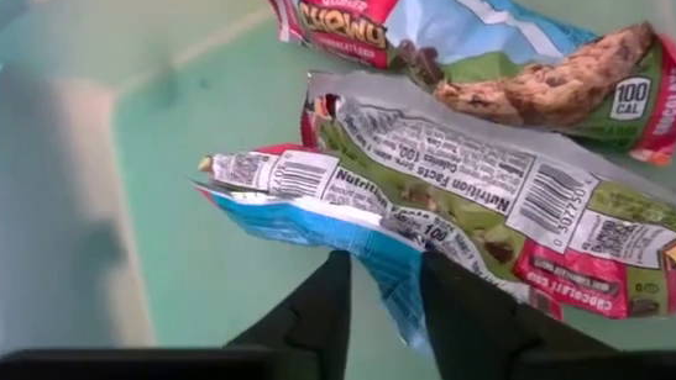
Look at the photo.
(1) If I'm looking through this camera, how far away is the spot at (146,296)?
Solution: 206 millimeters.
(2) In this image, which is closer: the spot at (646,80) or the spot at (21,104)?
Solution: The spot at (646,80).
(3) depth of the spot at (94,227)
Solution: 221 millimeters.
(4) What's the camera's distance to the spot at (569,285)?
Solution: 96 millimeters.
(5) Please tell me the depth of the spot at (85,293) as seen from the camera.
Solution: 228 millimeters.
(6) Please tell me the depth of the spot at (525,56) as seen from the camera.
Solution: 99 millimeters.
